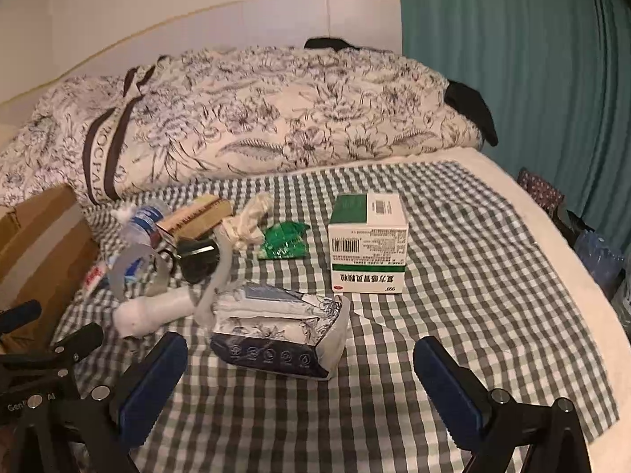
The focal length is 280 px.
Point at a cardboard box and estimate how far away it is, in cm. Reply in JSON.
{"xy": [367, 225], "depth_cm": 23.8}
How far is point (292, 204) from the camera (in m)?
0.439
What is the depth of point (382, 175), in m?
0.460
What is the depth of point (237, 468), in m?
0.158
